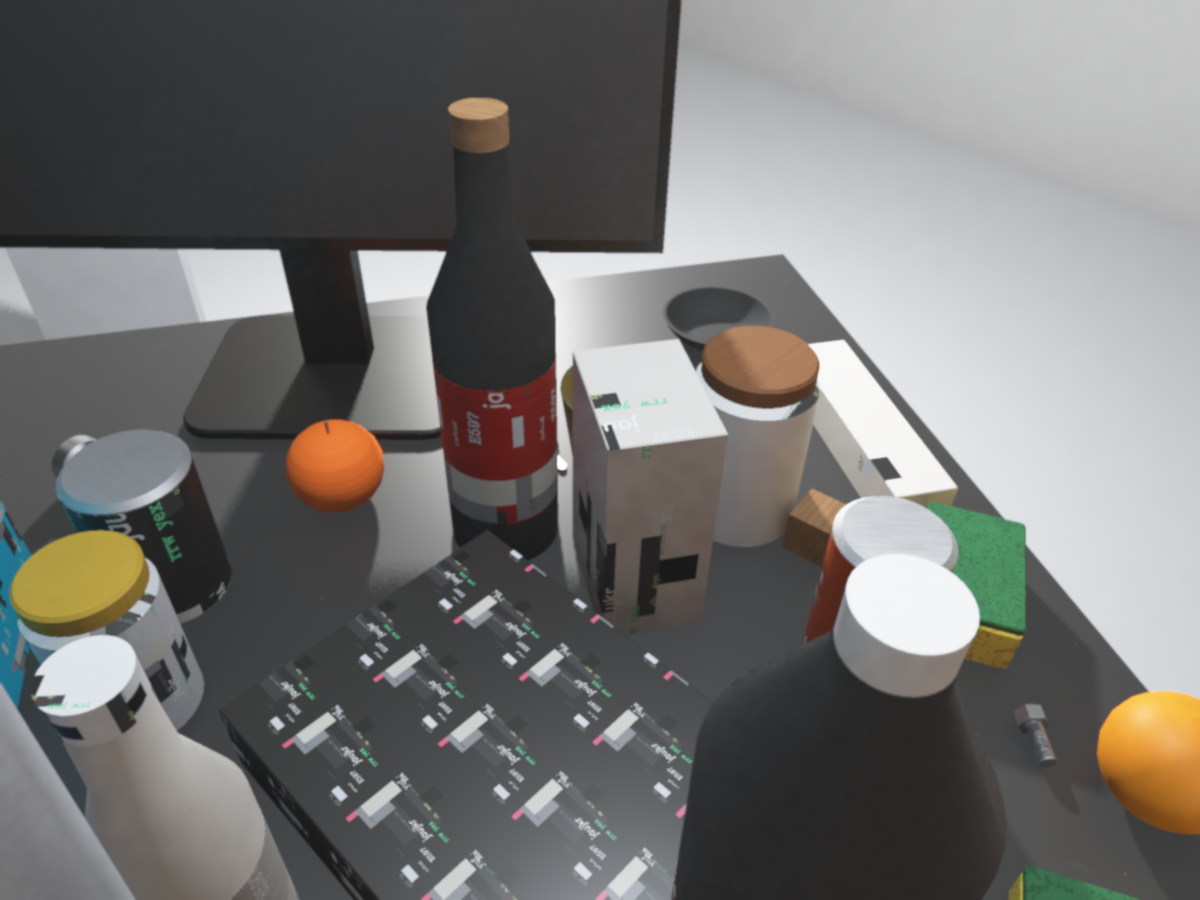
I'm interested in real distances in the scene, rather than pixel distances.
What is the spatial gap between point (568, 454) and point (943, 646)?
0.532 metres

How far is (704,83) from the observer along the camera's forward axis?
405.2 cm

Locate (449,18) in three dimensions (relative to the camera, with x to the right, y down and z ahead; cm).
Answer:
(-9.9, -28.3, 60.4)

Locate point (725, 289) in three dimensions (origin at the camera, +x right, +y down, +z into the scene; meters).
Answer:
(0.119, -0.152, 0.873)

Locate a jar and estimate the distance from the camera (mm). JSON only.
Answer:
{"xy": [107, 603], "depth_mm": 455}

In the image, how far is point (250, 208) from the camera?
2.256 feet

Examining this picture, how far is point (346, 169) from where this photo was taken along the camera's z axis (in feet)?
2.196

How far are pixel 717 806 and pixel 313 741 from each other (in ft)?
0.942

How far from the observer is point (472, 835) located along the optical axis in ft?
1.427

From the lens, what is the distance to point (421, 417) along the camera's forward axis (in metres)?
0.741

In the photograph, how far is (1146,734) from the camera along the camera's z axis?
1.566ft

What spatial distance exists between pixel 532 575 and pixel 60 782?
0.391 metres

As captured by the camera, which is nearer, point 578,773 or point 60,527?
point 578,773

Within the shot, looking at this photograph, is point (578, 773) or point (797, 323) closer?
point (578, 773)

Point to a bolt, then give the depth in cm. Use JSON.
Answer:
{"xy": [1036, 732], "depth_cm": 53.1}

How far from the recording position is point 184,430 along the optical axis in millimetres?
738

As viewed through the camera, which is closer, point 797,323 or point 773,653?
point 773,653

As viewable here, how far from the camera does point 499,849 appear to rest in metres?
0.430

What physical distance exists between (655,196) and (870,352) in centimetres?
193.4
